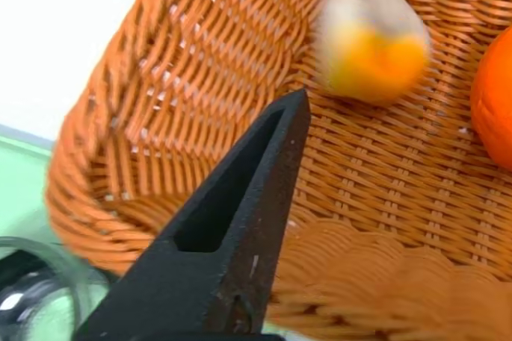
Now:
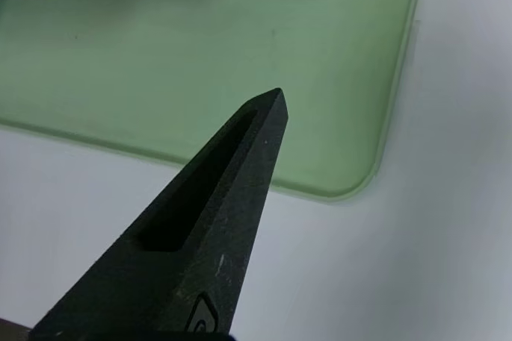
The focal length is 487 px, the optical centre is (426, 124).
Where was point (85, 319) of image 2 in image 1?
on the gripper
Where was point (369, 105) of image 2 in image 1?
out of view
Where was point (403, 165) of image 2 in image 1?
out of view
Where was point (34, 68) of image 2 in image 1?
out of view
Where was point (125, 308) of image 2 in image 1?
on the gripper
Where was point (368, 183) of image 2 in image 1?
out of view
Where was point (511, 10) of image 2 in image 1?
out of view
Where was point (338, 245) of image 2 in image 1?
out of view
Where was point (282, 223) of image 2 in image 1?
out of view
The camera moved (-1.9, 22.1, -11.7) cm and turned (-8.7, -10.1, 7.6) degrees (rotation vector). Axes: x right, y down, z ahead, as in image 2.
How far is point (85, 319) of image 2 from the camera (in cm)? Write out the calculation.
Same point in image 1: it moves with the camera, so can't triangulate
Depth ≈ 6.1 cm
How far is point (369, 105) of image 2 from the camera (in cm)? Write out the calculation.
Same point in image 1: out of view, so can't triangulate
Depth ≈ 34.7 cm
